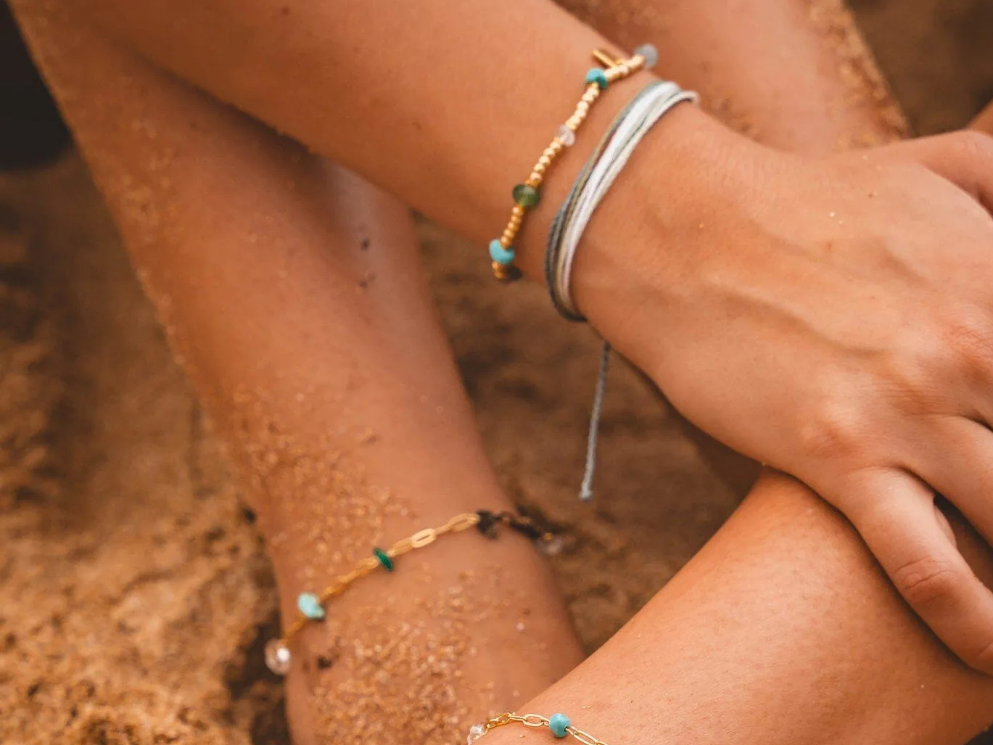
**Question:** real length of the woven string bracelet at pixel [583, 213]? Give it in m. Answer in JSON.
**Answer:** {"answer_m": 0.105}

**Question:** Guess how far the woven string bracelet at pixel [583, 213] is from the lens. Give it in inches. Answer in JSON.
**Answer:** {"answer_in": 17.3}

